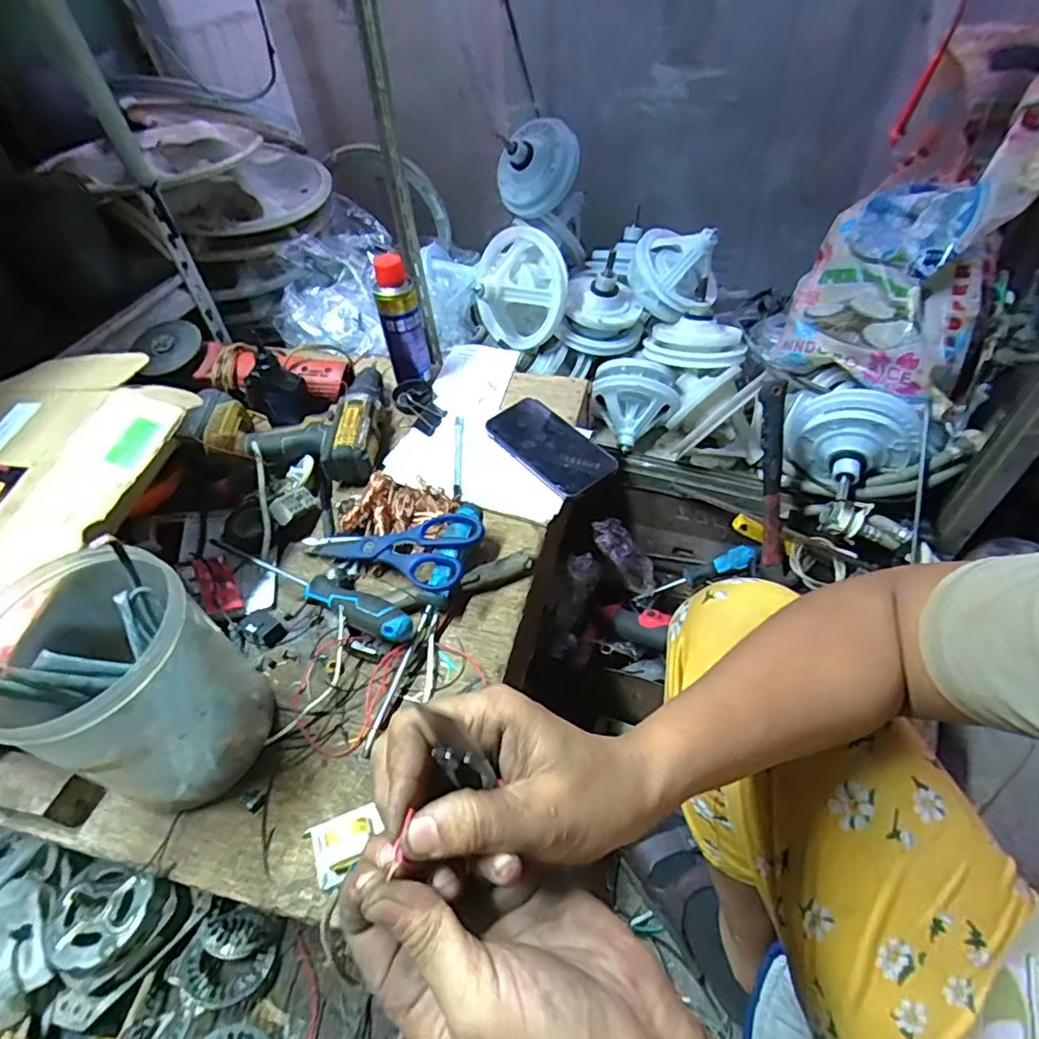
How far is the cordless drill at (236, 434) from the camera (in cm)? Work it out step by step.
Opposite edges: (180, 436), (386, 409)
Physical size across the line of sight: about 25.4 cm
Size in the image = sqrt((386 - 180)^2 + (436 - 409)^2) = 208 px
Focal length: about 590 px
Distance = focal length * physical size / size in the image = 590 * 25.4 / 208 = 72.0 cm
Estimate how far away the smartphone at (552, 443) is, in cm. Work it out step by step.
Opposite edges: (500, 412), (596, 484)
Physical size across the line of sight: about 14.0 cm
Size in the image = sqrt((596 - 500)^2 + (484 - 412)^2) = 120 px
Distance = focal length * physical size / size in the image = 590 * 14.0 / 120 = 68.8 cm
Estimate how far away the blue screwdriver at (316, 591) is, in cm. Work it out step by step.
Opposite edges: (214, 543), (415, 629)
Physical size across the line of sight: about 21.1 cm
Size in the image = sqrt((415 - 214)^2 + (629 - 543)^2) = 219 px
Distance = focal length * physical size / size in the image = 590 * 21.1 / 219 = 56.8 cm
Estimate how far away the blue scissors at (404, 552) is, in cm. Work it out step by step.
Opposite edges: (310, 554), (482, 514)
Physical size across the line of sight: about 17.5 cm
Size in the image = sqrt((482 - 310)^2 + (554 - 514)^2) = 177 px
Distance = focal length * physical size / size in the image = 590 * 17.5 / 177 = 58.3 cm
